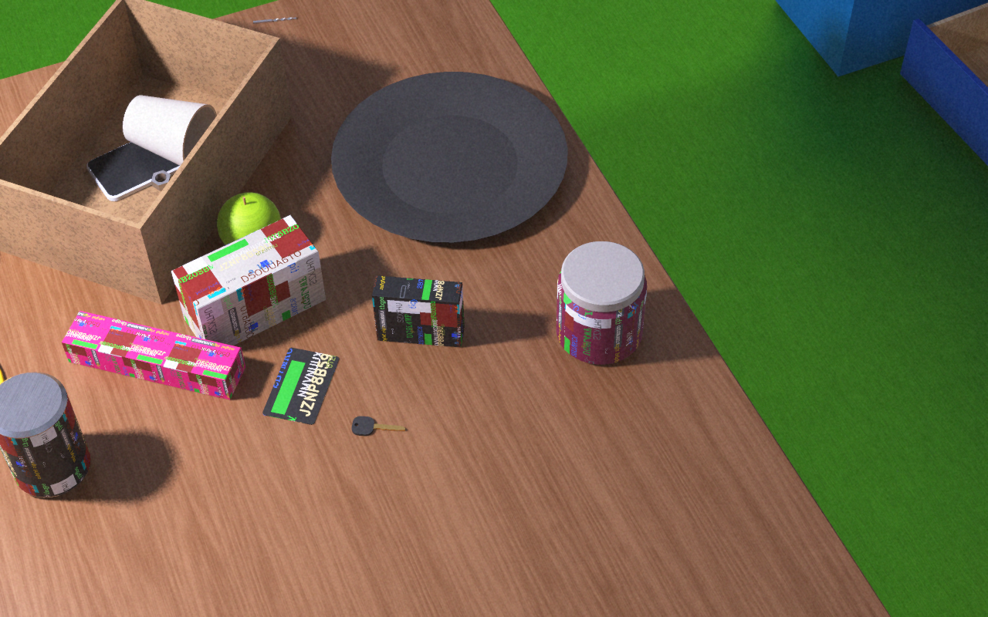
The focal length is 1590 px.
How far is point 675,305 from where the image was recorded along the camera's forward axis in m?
1.658

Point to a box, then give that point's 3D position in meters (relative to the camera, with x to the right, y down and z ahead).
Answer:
(250,284), at (-0.242, -0.024, 1.581)

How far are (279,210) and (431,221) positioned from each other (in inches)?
6.72

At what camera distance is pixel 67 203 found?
1.596 meters

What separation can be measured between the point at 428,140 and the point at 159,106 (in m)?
0.300

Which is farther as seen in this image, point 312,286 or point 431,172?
point 431,172

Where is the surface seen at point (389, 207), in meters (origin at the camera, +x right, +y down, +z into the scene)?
(-0.114, -0.110, 1.734)

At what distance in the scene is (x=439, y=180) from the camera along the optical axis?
176.7cm

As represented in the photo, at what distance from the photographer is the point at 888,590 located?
222.3cm

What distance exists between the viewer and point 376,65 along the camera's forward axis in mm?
1891

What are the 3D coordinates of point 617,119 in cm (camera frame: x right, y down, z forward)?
(21.7, -33.2, 280.7)

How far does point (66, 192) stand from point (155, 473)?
0.395 meters

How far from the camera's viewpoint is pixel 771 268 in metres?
2.589

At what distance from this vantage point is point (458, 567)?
146.9cm

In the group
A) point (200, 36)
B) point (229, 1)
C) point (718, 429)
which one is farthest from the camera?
point (229, 1)

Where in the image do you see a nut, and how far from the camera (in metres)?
[158, 177], 1.762 metres

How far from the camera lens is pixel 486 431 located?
5.126ft

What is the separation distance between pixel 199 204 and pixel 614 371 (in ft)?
1.548
